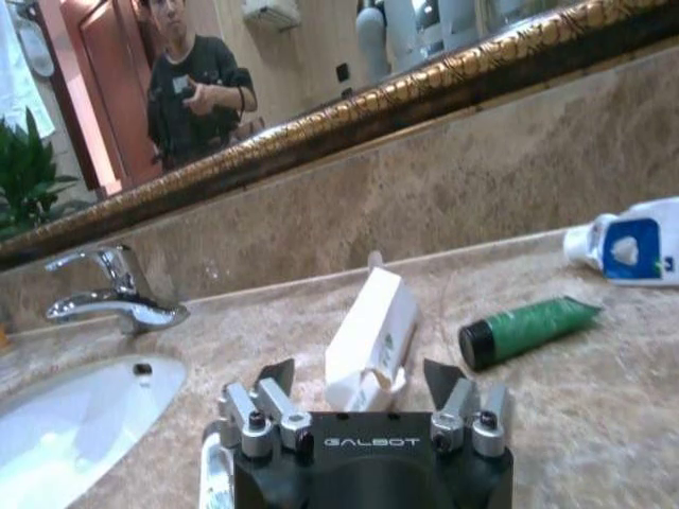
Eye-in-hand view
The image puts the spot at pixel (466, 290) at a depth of 0.359 meters.
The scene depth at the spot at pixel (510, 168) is 0.407 meters.
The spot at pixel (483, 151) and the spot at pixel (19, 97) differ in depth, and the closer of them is the spot at pixel (483, 151).
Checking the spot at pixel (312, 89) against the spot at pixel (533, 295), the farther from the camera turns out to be the spot at pixel (312, 89).
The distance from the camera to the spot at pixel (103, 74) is 2.192 meters.
